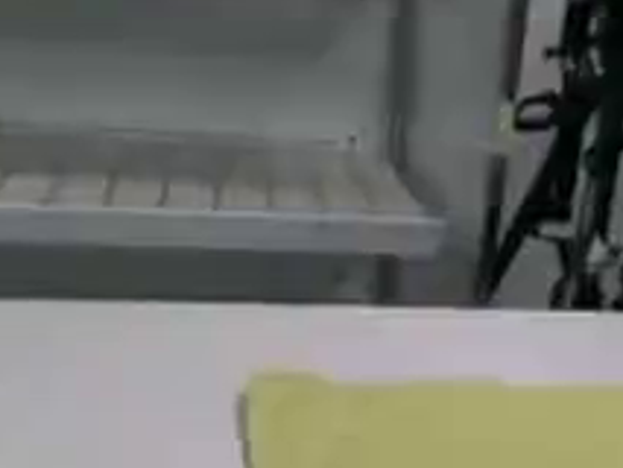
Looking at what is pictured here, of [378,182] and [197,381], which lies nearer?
[197,381]

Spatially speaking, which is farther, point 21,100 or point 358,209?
point 21,100

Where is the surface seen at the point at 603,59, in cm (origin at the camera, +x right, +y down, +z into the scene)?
(37.0, -21.8, 121.3)

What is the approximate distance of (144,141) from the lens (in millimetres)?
1311

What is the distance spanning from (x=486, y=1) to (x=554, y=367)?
1.747 ft

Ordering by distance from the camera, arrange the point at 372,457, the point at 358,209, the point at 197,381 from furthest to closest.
the point at 358,209
the point at 197,381
the point at 372,457

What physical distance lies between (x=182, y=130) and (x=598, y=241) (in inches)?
23.10

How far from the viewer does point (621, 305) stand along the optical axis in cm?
114.7

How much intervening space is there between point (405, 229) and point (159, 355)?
0.541 m

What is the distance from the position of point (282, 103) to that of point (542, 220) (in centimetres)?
40.4

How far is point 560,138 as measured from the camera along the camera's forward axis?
1313 millimetres

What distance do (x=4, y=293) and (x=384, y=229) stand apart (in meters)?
0.612

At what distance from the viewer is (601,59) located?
1224 millimetres

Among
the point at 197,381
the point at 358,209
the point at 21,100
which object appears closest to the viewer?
the point at 197,381

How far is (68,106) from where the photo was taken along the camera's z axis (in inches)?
53.30

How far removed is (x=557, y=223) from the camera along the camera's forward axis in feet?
4.507

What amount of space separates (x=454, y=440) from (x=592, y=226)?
80.5 cm

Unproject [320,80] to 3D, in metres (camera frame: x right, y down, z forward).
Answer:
(0.017, -0.211, 1.384)

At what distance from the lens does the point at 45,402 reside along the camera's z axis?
1.519 feet

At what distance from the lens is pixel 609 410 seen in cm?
48.4

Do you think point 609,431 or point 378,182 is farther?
point 378,182

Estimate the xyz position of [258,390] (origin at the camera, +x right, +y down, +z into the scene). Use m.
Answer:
(-0.025, 0.078, 0.479)

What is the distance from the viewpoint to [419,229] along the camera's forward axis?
3.377 ft
